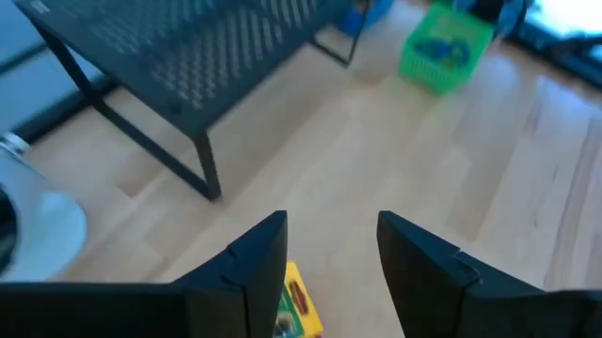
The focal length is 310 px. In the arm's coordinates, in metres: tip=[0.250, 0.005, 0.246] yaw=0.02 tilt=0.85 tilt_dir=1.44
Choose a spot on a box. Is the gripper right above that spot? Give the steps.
Box: at (295, 308)
Going straight down, the gripper lands at: (275, 299)
Offset right in the image ≈ 0.015 m
Offset up in the image ≈ -0.012 m
Image right, in the arm's axes = (cos(yaw), sin(yaw)) = (cos(0.02), sin(0.02)) = (1.000, 0.020)
Image up, in the arm's axes = (-sin(yaw), cos(yaw)) = (-0.020, 1.000)
Move = offset right × image right + offset up × image up = 0.015 × (1.000, 0.020) + (-0.012) × (-0.020, 1.000) = (0.015, -0.012) m
New position = tip + move = (0.250, 0.005) + (0.015, -0.012) = (0.265, -0.007) m
Length of the move = √(0.015² + (-0.012)²) = 0.019 m
Lined up (within 0.02 m)? 0.019 < 0.02, so yes
